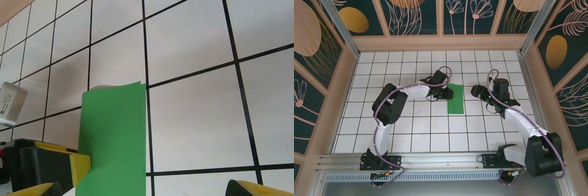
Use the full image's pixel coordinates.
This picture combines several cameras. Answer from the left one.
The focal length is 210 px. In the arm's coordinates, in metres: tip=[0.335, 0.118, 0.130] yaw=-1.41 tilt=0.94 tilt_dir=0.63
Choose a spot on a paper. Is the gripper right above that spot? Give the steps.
Paper: at (113, 161)
Where the gripper would land: (215, 190)
Gap right in the picture ~ -0.116 m
Gap up in the picture ~ 0.035 m
Picture right, in the arm's axes = (cos(yaw), sin(yaw)) = (cos(-1.41), sin(-1.41)) = (0.160, -0.987)
Picture up, in the arm's axes = (-sin(yaw), cos(yaw)) = (0.987, 0.160)
Move = gap right * picture right + gap up * picture up = -0.116 * (0.160, -0.987) + 0.035 * (0.987, 0.160) = (0.016, 0.120) m
Target = tip + move = (0.335, 0.118) + (0.016, 0.120) = (0.351, 0.238) m
Length of the move = sqrt(0.016**2 + 0.120**2) = 0.121 m
Lined up (within 0.02 m)? 0.121 >= 0.02, so no
